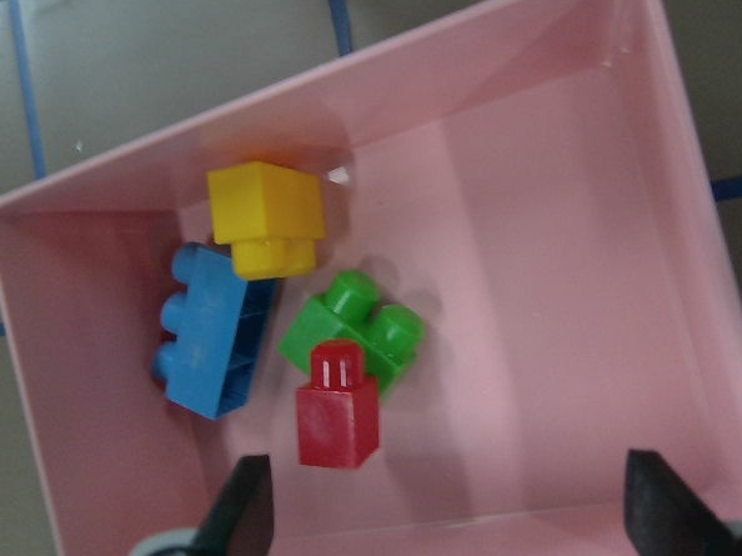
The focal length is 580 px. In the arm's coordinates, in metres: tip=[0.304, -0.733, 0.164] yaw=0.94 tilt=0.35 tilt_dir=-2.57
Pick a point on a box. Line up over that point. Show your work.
Box: at (522, 200)
Where the gripper would land: (523, 364)
Gap right in the image: about 0.003 m
Gap up in the image: about 0.088 m
Image right, in the arm's axes = (cos(yaw), sin(yaw)) = (cos(0.94), sin(0.94)) = (0.590, 0.808)
Image up, in the arm's axes = (-sin(yaw), cos(yaw)) = (-0.808, 0.590)
Move = gap right * image right + gap up * image up = 0.003 * (0.590, 0.808) + 0.088 * (-0.808, 0.590) = (-0.069, 0.054) m
Target = tip + move = (0.304, -0.733) + (-0.069, 0.054) = (0.235, -0.679) m
Distance to move = sqrt((-0.069)^2 + 0.054^2) = 0.088 m
Already lined up (within 0.02 m)? 0.088 >= 0.02, so no
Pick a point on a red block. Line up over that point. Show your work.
Red block: at (337, 405)
Where the gripper would land: (523, 364)
Gap right in the image: about -0.079 m
Gap up in the image: about -0.011 m
Image right, in the arm's axes = (cos(yaw), sin(yaw)) = (cos(0.94), sin(0.94)) = (0.590, 0.808)
Image up, in the arm's axes = (-sin(yaw), cos(yaw)) = (-0.808, 0.590)
Move = gap right * image right + gap up * image up = -0.079 * (0.590, 0.808) + (-0.011) * (-0.808, 0.590) = (-0.038, -0.070) m
Target = tip + move = (0.304, -0.733) + (-0.038, -0.070) = (0.266, -0.803) m
Distance to move = sqrt((-0.038)^2 + (-0.070)^2) = 0.080 m
Already lined up (within 0.02 m)? 0.080 >= 0.02, so no
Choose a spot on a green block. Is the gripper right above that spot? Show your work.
Green block: at (390, 336)
Where the gripper would land: (523, 364)
Gap right in the image: about -0.064 m
Gap up in the image: about 0.018 m
Image right, in the arm's axes = (cos(yaw), sin(yaw)) = (cos(0.94), sin(0.94)) = (0.590, 0.808)
Image up, in the arm's axes = (-sin(yaw), cos(yaw)) = (-0.808, 0.590)
Move = gap right * image right + gap up * image up = -0.064 * (0.590, 0.808) + 0.018 * (-0.808, 0.590) = (-0.052, -0.041) m
Target = tip + move = (0.304, -0.733) + (-0.052, -0.041) = (0.252, -0.774) m
Distance to move = sqrt((-0.052)^2 + (-0.041)^2) = 0.066 m
Lined up (within 0.02 m)? 0.066 >= 0.02, so no
